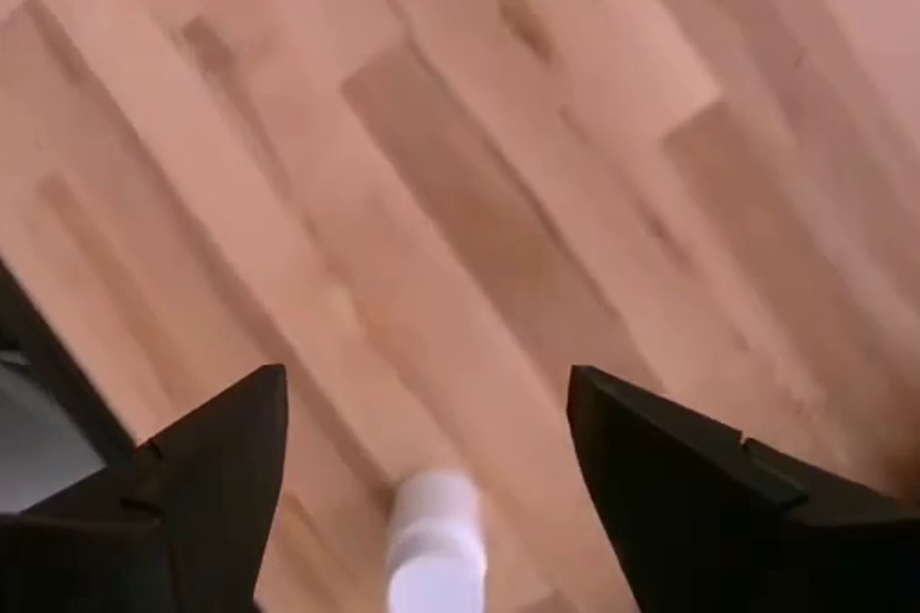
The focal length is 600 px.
Prompt: fingertips—the bottle distance? In m, please. Round it.
Response: 0.14 meters

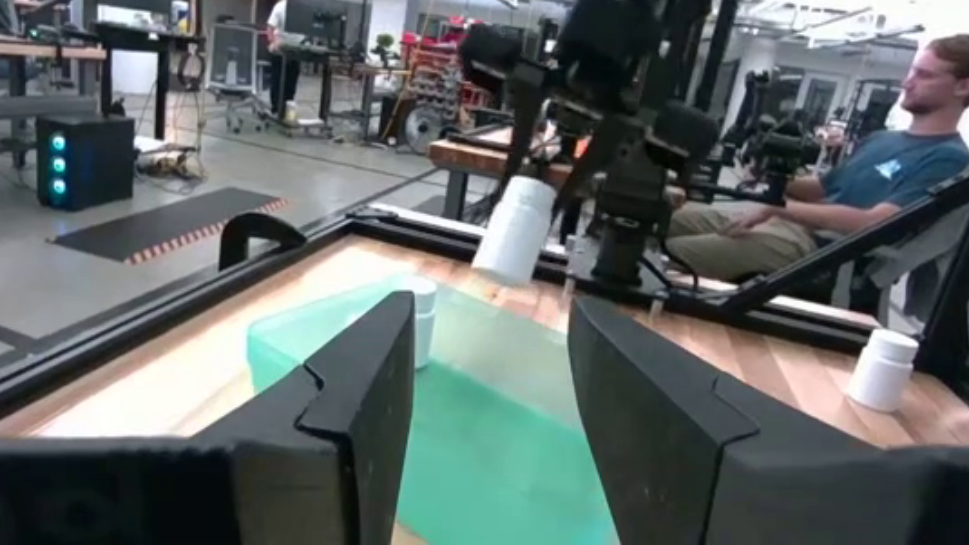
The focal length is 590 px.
Prompt: fingertips—the basket at (460, 410) distance? In m, please. Round it.
Response: 0.38 meters

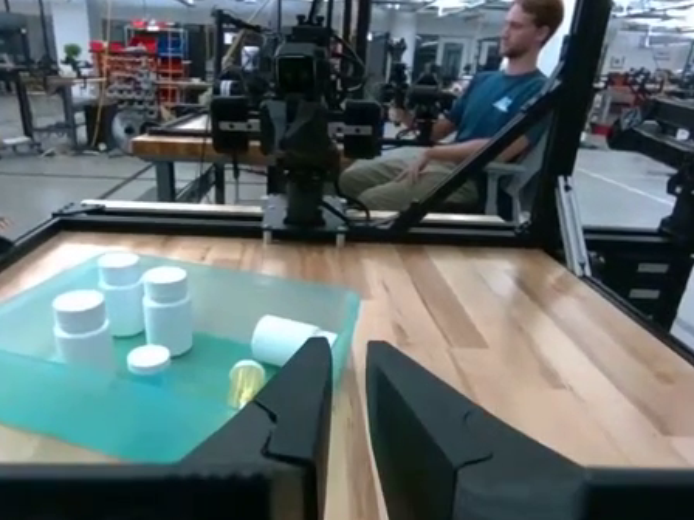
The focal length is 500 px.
Prompt: fingertips—the translucent teal-green rectangular plastic basket at (56, 403) distance? In m, please. Round it.
Response: 0.29 meters

